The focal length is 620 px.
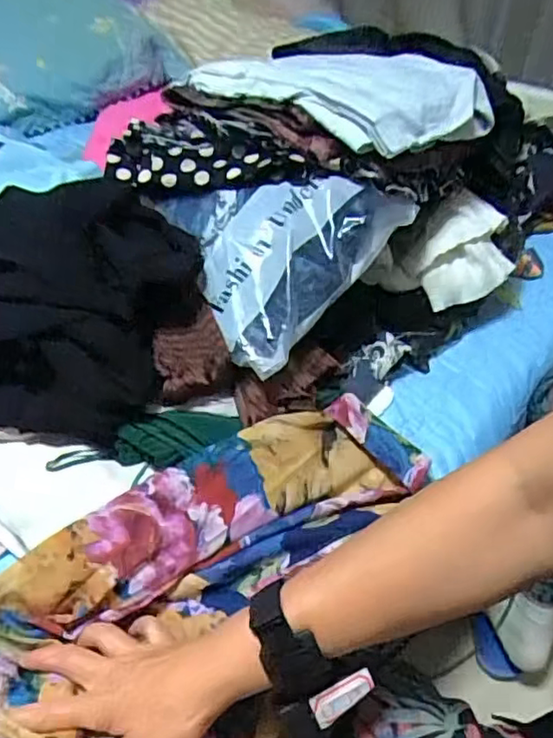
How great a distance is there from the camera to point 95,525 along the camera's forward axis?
19.04 inches

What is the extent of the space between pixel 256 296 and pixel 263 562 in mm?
235

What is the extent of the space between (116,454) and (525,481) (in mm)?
351

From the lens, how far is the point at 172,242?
1.922 feet

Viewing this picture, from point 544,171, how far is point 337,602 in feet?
2.53

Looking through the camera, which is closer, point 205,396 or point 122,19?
point 205,396

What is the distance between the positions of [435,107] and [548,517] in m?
0.47

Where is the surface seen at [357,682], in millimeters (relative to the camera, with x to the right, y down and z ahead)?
(52, 202, 386)

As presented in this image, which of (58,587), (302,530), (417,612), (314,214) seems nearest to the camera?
(417,612)

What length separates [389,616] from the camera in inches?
14.04

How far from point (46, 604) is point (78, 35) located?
111.5 cm

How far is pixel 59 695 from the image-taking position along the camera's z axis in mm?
419

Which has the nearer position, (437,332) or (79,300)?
(79,300)

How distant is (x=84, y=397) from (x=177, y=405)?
81 millimetres

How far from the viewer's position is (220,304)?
1.876 ft

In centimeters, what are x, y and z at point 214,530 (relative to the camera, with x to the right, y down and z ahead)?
(-5.0, 13.2, 49.7)

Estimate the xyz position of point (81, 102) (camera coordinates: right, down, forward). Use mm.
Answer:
(-363, -491, 1208)

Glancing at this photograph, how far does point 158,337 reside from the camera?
0.56 meters

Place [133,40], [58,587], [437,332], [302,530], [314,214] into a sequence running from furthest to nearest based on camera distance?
[133,40]
[437,332]
[314,214]
[302,530]
[58,587]

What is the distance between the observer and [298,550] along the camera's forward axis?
1.686ft

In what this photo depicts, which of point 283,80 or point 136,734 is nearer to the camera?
point 136,734

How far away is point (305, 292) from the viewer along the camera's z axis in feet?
1.90

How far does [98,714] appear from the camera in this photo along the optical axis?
15.56 inches
